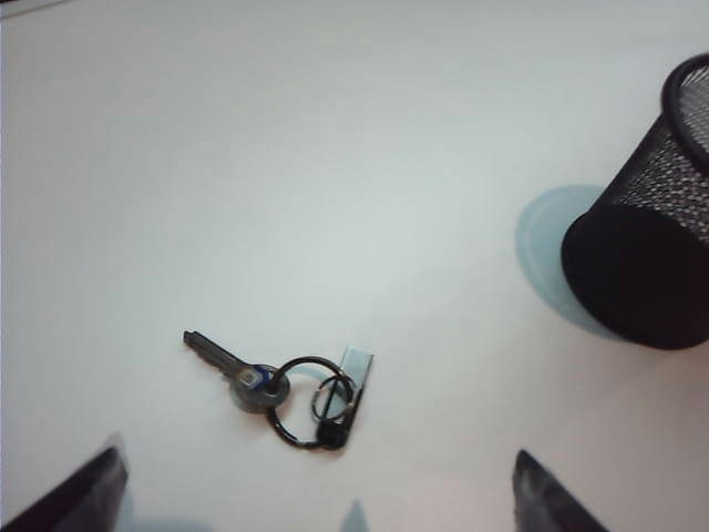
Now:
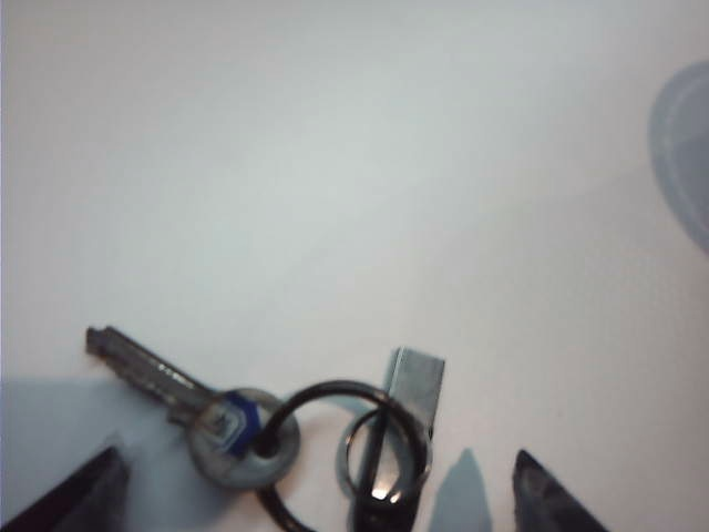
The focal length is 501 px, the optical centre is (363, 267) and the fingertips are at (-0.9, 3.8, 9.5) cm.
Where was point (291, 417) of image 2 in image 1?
[286, 376]
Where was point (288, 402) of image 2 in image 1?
[284, 366]
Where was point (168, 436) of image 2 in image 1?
[221, 386]
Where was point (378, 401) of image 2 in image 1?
[331, 368]
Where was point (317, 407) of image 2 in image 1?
[300, 377]
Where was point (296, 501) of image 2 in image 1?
[287, 423]
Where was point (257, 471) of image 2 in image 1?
[266, 399]
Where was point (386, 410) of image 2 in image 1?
[336, 376]
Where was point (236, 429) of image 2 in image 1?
[256, 380]
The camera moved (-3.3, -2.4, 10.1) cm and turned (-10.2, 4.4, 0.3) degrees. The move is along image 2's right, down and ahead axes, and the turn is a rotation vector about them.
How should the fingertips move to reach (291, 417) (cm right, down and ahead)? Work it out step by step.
In image 1: (286, 376)
Lens distortion: small
Corrected for the turn = (286, 376) rotated by (10.2, -4.4, -0.3) degrees = (249, 287)
Parallax in y = 287 - 417 = -130 px
Pixels from centre = 287 - 267 = 20 px
Depth = (focal length * move down - pixels from centre * move ahead) / parallax = (501 * (-2.4) - 20 * 10.1) / (-130) = (-1202.4 - 202) / (-130) = -1404.4 / (-130) = 10.8 cm
Right of the camera = (x - centre x) * depth / focal length = (291 - 363) * 10.8 / 501 = -1.6 cm
Down from the camera = (y - centre y) * depth / focal length = (417 - 267) * 10.8 / 501 = 3.2 cm
Offset = (right, down, depth) - fingertips = (-1.6, 3.2, 10.8) - (-0.9, 3.8, 9.5) = (-0.7, -0.6, 1.3) cm
Between the fingers? maybe
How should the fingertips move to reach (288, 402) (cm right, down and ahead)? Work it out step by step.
In image 1: (284, 366)
Lens distortion: small
Corrected for the turn = (284, 366) rotated by (10.2, -4.4, -0.3) degrees = (246, 277)
Parallax in y = 277 - 402 = -125 px
Pixels from centre = 277 - 267 = 10 px
Depth = (focal length * move down - pixels from centre * move ahead) / parallax = (501 * (-2.4) - 10 * 10.1) / (-125) = (-1202.4 - 101) / (-125) = -1303.4 / (-125) = 10.4 cm
Right of the camera = (x - centre x) * depth / focal length = (288 - 363) * 10.4 / 501 = -1.6 cm
Down from the camera = (y - centre y) * depth / focal length = (402 - 267) * 10.4 / 501 = 2.8 cm
Offset = (right, down, depth) - fingertips = (-1.6, 2.8, 10.4) - (-0.9, 3.8, 9.5) = (-0.7, -1.0, 0.9) cm
Between the fingers? maybe
